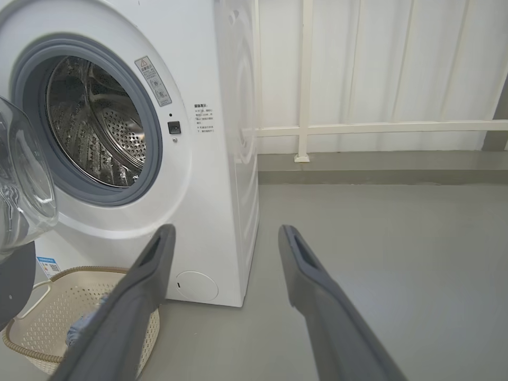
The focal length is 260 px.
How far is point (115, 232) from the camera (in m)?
0.603
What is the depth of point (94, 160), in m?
0.670
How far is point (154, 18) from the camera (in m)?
0.370
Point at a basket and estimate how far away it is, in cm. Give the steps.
Pixel: (34, 337)
Endpoints: (24, 355), (89, 266)
Size in the image = √((89 - 24)² + (355 - 266)²) = 110 px
True size ≈ 22.0 cm
Distance from the camera = focal length × true size / size in the image = 260 × 22.0 / 110 = 52.0 cm
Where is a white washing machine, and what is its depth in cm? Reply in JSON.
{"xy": [125, 73], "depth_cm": 43.1}
